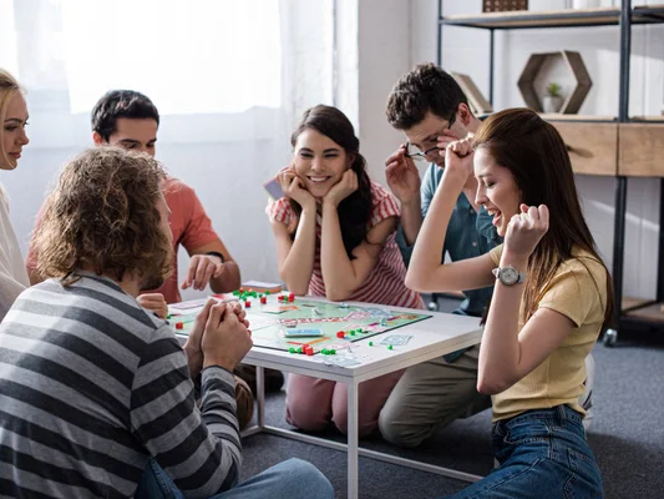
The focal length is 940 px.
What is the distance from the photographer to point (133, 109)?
8.60 ft

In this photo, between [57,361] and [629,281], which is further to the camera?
[629,281]

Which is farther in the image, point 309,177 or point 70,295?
point 309,177

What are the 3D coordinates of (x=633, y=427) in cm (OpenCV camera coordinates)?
(90, 53, 281)

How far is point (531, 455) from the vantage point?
67.2 inches

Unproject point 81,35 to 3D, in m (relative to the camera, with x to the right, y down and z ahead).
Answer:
(-0.88, -0.75, 3.32)

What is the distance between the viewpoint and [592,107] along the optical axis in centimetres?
418

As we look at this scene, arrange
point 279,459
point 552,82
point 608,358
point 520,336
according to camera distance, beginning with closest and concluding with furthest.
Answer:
point 520,336, point 279,459, point 608,358, point 552,82

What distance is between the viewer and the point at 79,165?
1381 mm

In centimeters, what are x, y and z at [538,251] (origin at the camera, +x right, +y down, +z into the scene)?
(39, 0, 180)

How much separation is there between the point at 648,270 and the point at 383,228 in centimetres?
192

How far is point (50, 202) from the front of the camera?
1406 millimetres

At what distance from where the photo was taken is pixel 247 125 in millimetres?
4051

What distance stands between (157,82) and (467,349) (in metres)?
1.73

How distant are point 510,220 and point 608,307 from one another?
0.25 meters

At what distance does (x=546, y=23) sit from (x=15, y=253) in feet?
9.27

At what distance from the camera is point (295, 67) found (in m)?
4.34

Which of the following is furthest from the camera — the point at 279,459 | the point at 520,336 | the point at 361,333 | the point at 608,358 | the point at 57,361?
the point at 608,358

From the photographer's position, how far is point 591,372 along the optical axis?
8.68 feet

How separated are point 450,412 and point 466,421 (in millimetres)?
317

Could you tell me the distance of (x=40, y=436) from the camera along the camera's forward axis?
1.25 metres

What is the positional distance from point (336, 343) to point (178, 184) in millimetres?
991

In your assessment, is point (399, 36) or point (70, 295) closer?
point (70, 295)
